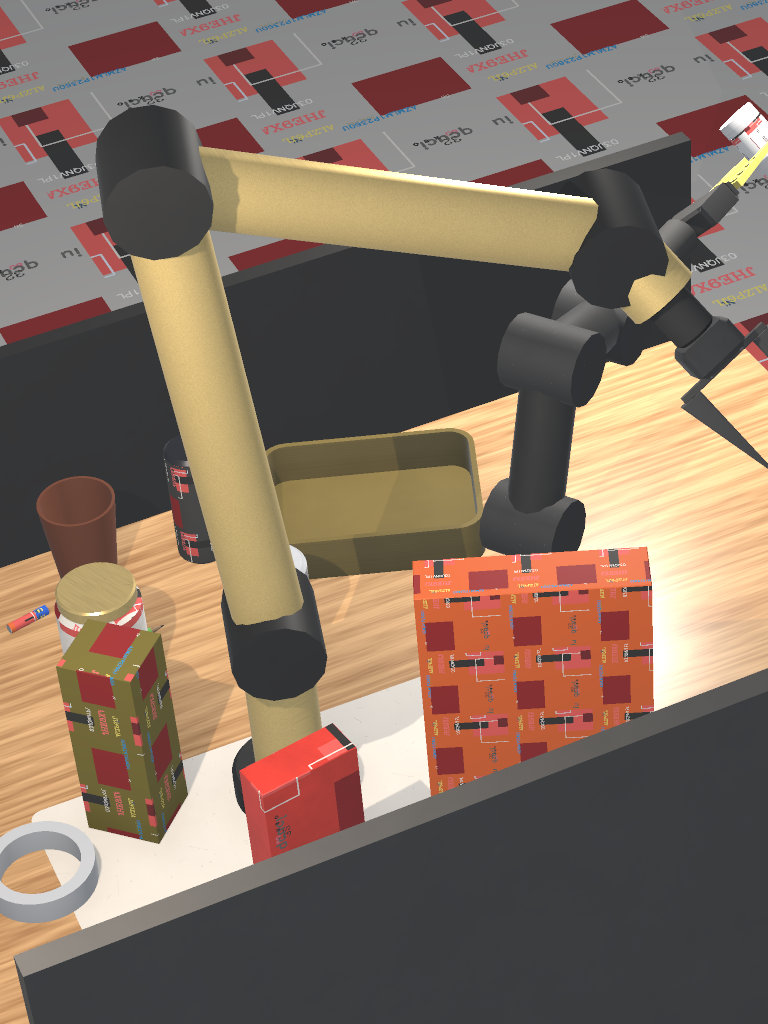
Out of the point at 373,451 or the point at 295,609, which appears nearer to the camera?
the point at 295,609

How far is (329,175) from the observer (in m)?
2.124

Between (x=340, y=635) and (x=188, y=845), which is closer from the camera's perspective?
(x=188, y=845)

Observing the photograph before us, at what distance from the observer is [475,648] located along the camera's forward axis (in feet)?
7.467

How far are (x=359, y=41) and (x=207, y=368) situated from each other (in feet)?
9.239

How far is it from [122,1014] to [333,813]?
0.547 metres

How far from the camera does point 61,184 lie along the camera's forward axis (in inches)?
180.01

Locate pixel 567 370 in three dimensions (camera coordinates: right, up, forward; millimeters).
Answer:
(168, 130, 2490)

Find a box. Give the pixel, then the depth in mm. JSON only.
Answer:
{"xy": [123, 730], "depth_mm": 2374}

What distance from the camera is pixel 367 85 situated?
15.578 feet

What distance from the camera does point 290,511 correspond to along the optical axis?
2.806m

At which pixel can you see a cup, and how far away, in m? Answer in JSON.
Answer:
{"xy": [79, 522], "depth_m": 2.731}

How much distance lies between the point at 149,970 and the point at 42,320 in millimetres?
2592

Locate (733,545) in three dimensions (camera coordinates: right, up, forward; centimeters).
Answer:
(35.0, -3.4, 271.9)

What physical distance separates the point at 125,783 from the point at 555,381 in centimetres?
53.6

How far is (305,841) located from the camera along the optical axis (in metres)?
2.314

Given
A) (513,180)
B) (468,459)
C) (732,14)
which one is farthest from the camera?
(732,14)

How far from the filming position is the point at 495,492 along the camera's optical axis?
259.3cm

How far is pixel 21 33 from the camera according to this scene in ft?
16.341
